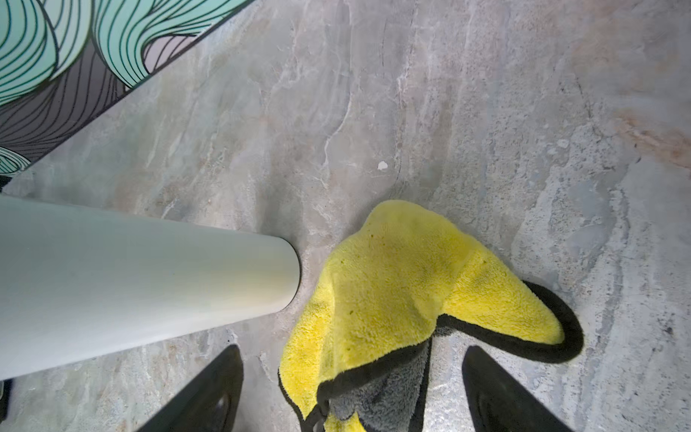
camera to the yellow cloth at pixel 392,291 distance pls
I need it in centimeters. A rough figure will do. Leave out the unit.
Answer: 13
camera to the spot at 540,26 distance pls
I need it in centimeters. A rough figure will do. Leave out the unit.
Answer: 18
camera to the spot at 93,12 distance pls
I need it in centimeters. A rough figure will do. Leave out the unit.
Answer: 34
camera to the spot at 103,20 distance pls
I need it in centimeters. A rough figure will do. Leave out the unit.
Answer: 35
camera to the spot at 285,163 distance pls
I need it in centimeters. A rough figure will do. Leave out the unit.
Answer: 26
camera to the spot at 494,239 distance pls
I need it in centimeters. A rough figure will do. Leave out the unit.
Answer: 17
